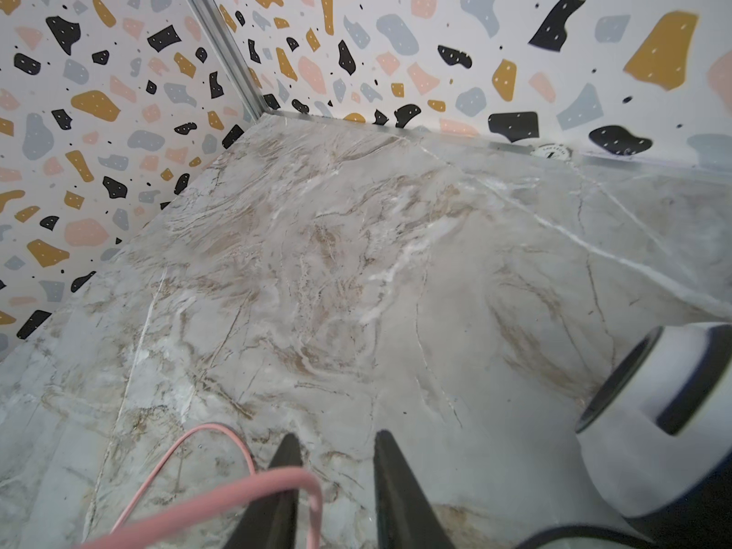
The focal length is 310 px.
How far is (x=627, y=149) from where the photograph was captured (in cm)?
33.3

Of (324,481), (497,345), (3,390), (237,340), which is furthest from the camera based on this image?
(3,390)

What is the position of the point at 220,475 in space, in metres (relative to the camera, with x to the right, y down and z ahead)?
(-0.123, 0.158, 0.251)

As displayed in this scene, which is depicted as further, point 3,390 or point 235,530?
point 3,390

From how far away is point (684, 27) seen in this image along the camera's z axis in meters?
0.254

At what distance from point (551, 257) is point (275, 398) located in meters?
0.268

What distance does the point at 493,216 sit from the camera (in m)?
0.320

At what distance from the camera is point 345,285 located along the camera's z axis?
32.4 cm

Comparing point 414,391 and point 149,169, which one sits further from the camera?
point 149,169

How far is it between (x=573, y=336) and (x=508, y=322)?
0.042m

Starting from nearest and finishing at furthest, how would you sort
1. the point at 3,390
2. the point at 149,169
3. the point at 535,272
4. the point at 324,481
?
the point at 324,481, the point at 535,272, the point at 3,390, the point at 149,169

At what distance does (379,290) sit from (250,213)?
0.819ft

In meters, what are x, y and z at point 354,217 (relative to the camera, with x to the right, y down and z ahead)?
(-0.016, -0.066, 0.376)

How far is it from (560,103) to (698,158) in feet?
0.401

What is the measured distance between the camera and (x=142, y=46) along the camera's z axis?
48.9cm

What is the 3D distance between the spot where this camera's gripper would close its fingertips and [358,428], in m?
0.163

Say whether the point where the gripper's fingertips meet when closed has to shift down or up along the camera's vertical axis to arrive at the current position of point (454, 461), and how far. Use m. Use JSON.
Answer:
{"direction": "down", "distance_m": 0.069}

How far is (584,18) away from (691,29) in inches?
2.77

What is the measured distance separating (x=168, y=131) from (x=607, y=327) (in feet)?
2.322

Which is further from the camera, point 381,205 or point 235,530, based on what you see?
point 381,205

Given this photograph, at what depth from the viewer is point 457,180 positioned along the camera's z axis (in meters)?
0.361

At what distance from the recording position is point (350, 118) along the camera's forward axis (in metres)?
0.536

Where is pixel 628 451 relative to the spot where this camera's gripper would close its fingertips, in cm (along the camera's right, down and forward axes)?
(11.9, 1.9, 4.6)

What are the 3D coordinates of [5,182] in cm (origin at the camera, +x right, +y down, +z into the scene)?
(-55.5, -13.3, 42.1)

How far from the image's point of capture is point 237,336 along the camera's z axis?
326 mm

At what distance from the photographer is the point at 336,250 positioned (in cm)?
35.5

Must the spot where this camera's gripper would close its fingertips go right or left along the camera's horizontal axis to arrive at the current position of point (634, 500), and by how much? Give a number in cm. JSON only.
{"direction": "right", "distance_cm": 12.1}
